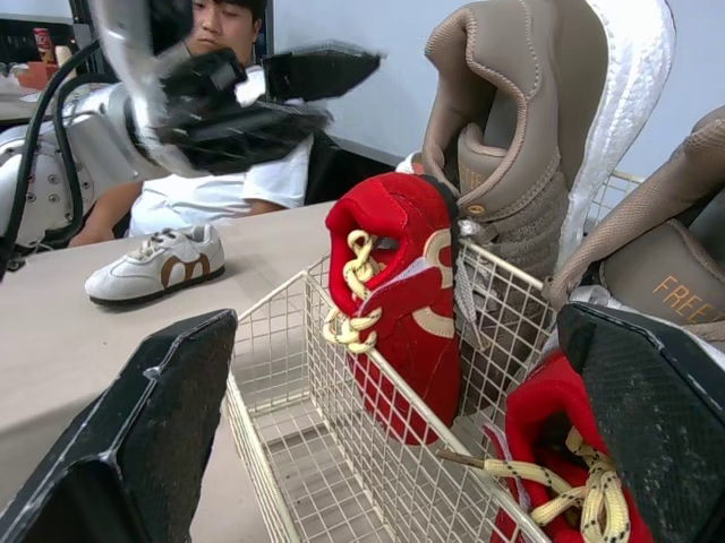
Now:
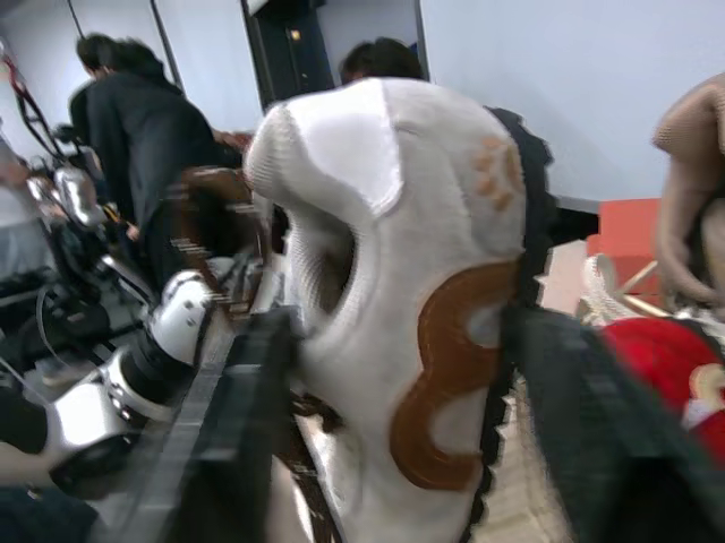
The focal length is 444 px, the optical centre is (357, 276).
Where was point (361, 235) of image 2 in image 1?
moved
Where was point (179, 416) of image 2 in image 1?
on the gripper
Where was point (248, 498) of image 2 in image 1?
on the gripper
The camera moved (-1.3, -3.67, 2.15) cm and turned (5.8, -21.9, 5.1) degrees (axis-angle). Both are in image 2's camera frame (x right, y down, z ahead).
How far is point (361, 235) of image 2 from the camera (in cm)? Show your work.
In image 1: it moved, so can't triangulate
Estimated depth ≈ 8.8 cm
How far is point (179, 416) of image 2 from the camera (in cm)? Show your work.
In image 1: it moves with the camera, so can't triangulate
Estimated depth ≈ 6.8 cm
